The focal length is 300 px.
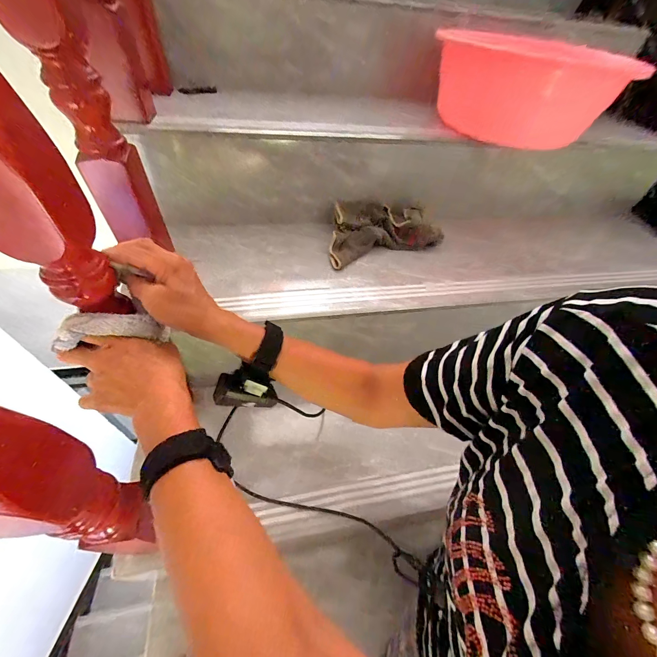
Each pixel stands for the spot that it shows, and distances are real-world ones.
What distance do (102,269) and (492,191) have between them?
32.04 inches

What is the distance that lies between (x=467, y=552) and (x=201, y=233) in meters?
0.62

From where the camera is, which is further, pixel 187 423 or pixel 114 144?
pixel 114 144

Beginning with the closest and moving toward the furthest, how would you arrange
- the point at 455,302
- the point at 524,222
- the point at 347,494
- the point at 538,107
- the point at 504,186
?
1. the point at 347,494
2. the point at 455,302
3. the point at 538,107
4. the point at 504,186
5. the point at 524,222

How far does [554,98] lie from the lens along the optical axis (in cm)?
57.5

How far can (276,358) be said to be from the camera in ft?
1.18

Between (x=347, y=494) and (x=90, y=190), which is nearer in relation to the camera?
(x=90, y=190)

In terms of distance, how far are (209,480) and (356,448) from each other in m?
0.35

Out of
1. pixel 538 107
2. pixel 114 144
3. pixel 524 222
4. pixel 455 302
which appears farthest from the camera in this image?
pixel 524 222

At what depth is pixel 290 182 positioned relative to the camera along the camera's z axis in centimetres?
59.7

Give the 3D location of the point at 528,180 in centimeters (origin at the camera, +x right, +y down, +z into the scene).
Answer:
(48.5, -35.9, 72.9)

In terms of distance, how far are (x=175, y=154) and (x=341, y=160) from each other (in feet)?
0.97

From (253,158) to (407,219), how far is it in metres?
0.32

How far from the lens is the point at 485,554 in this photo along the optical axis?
20.5 centimetres

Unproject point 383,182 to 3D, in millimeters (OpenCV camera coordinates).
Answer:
(121, -324, 669)

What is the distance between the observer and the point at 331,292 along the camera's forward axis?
0.52 m

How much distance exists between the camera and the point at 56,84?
0.31 meters

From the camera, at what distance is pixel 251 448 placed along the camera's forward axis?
520 millimetres

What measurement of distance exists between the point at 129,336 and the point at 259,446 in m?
0.31

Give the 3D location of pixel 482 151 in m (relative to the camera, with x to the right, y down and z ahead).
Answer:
(0.322, -0.370, 0.631)

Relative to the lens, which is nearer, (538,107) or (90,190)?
(90,190)

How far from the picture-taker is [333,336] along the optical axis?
540mm

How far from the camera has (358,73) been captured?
81.7cm
